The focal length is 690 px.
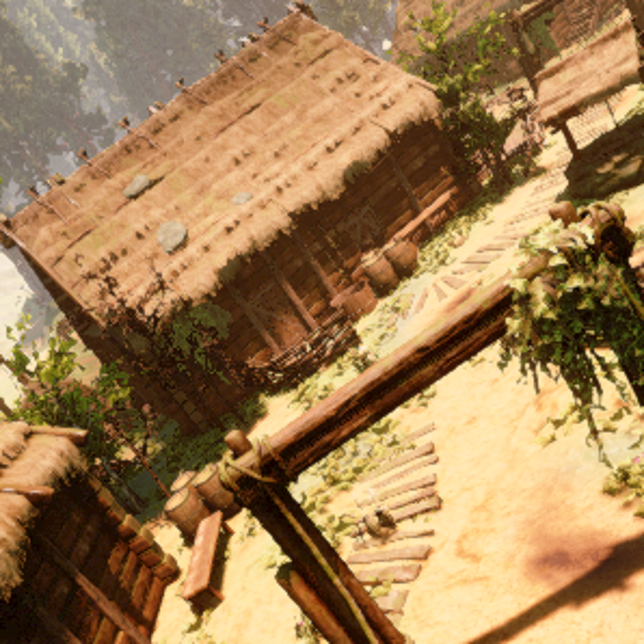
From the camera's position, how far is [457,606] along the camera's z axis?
26.6 feet

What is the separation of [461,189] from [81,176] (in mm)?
12036

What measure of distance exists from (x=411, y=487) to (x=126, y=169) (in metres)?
15.4

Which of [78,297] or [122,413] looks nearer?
[78,297]

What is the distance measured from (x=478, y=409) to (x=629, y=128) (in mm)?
9160

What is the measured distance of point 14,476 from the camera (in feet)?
34.9

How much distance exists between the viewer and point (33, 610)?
30.3 ft

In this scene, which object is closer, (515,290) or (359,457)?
(515,290)

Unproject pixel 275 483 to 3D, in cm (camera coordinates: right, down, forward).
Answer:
(-41, 141, 580)

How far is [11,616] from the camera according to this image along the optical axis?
8938mm

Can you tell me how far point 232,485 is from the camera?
18.7 ft

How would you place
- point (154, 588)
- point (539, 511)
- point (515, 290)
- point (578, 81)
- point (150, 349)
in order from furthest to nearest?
point (150, 349)
point (578, 81)
point (154, 588)
point (539, 511)
point (515, 290)

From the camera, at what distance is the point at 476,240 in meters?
20.1

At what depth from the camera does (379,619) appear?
6.45m

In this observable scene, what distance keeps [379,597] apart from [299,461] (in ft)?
13.7

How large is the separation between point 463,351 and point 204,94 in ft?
66.0

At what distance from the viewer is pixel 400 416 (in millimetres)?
13525

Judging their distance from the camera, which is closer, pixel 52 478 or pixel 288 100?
pixel 52 478

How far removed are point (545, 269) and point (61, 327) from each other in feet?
177

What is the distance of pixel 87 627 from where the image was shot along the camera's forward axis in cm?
1011

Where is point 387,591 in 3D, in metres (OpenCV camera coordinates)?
(0.89, 3.67, 8.95)

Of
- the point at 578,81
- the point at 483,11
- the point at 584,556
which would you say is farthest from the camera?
the point at 483,11

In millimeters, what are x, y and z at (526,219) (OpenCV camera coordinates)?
(5272, -2468, 19241)
